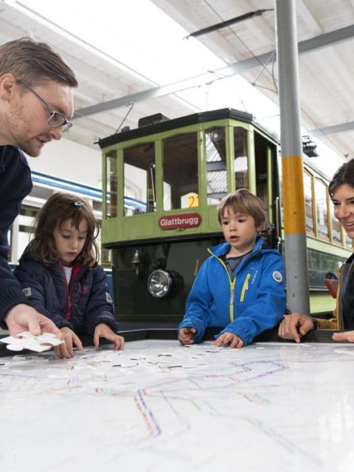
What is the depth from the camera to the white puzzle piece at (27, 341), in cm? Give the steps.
Edges: (0, 340), (61, 343)
True size across the view ≈ 15.4 cm
Size in the image = √((61 − 0)² + (343 − 340)²) = 61 px
Focal length ≈ 450 px
Distance = focal length × true size / size in the image = 450 × 15.4 / 61 = 113.6 cm
